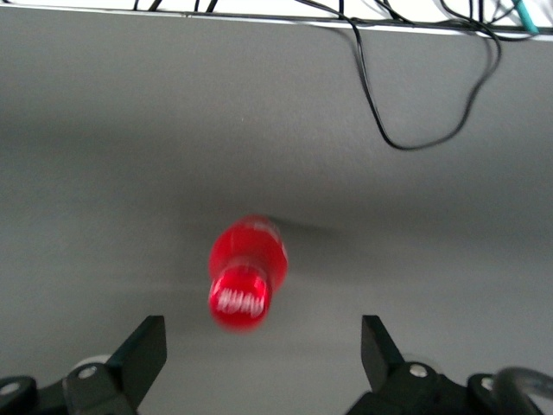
Prompt: Which object lies further away from the lens, the surface at x=364, y=328 or the surface at x=405, y=254?
Response: the surface at x=405, y=254

Prompt: Depth of the surface at x=225, y=197 from the viewer?
Response: 32 centimeters

Prompt: From where this photo was taken, how far away is the surface at x=345, y=232?
Response: 33 centimeters

Prompt: The surface at x=323, y=180 — depth?
Response: 32 centimeters

Prompt: How much distance separates the camera from the surface at x=378, y=200?
Response: 33 centimeters

Prompt: What depth does the camera see the surface at x=270, y=325 at?
Response: 33 centimeters

